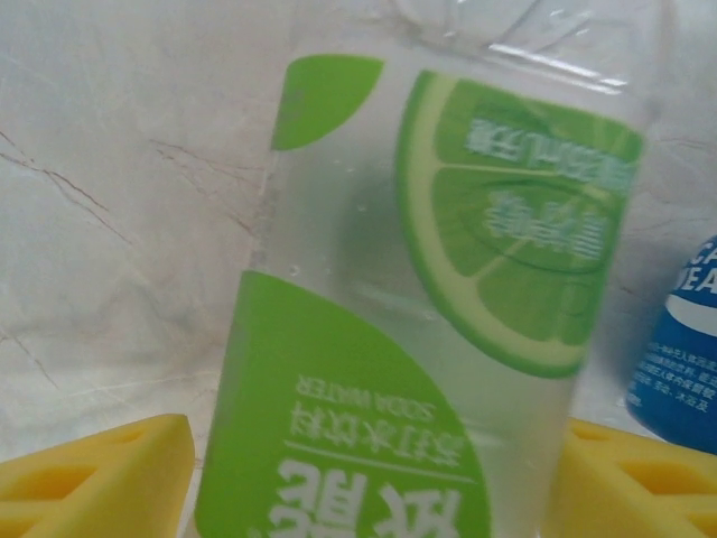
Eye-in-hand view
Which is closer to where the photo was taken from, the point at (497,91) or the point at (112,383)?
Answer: The point at (497,91).
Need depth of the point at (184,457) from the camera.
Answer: It's roughly 0.089 m from the lens.
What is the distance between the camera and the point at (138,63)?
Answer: It's roughly 0.104 m from the lens.
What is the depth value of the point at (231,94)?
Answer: The depth is 0.106 m.
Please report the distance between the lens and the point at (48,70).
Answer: 0.103 m.
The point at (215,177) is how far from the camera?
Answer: I'd estimate 0.108 m.
